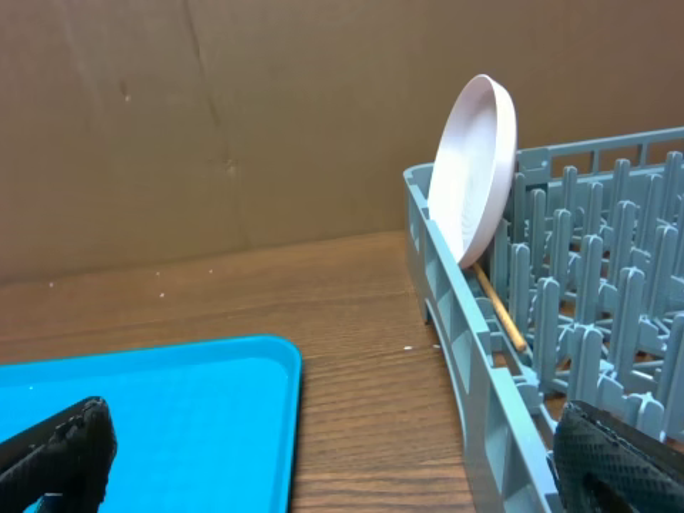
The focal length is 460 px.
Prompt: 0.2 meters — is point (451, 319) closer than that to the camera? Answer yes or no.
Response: no

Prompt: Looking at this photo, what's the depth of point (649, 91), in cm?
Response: Roughly 54.6 centimeters from the viewpoint.

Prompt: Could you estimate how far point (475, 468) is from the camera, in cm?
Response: 26.0 centimeters.

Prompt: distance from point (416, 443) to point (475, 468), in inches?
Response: Around 2.1 inches.

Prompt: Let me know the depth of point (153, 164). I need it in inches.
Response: That's 23.1 inches.

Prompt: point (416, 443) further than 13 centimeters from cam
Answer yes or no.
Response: yes

